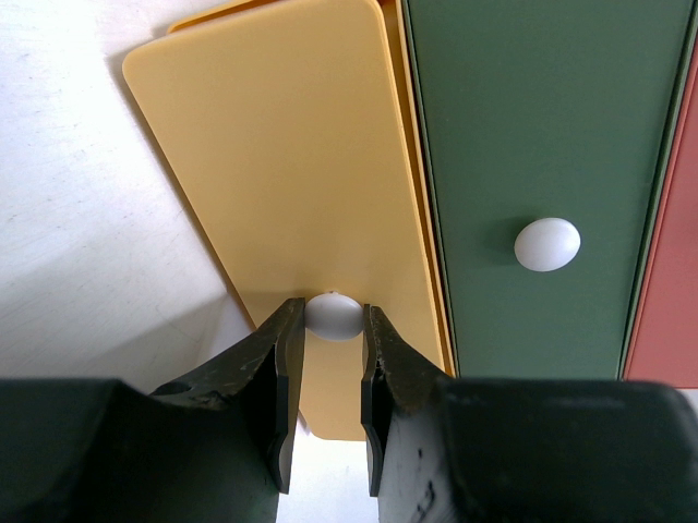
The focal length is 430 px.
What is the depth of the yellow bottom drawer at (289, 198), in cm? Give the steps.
Real size ≈ 6.6 cm
Edges: (200, 219), (412, 170)
Size in the image = √((412 - 200)² + (219 - 170)²) = 218 px
Depth = focal length · real size / size in the image = 430 · 6.6 / 218 = 13.0 cm
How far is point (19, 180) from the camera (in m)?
0.08
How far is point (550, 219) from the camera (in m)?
0.15
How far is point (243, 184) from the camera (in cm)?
12.5
